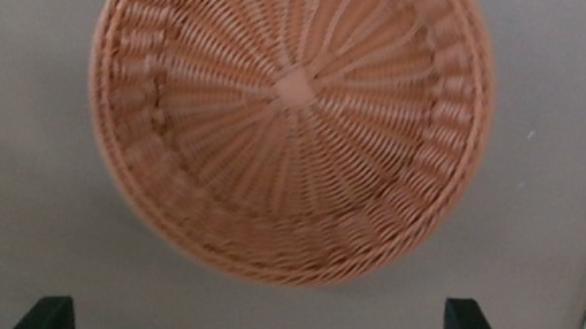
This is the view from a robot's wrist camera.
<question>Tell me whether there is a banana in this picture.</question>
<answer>No, there isn't.</answer>
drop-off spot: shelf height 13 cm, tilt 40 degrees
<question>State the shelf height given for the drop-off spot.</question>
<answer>The shelf height for the drop-off spot is 13 cm.</answer>
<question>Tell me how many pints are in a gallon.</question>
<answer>8 pints</answer>
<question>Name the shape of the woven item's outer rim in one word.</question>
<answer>Round</answer>
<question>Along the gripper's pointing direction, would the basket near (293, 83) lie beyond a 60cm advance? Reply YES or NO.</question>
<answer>NO</answer>
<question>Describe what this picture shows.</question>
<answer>A round, reddish-brown woven basket sits on a plain grey surface, seen from above, with two dark gripper tips at the bottom edge.</answer>
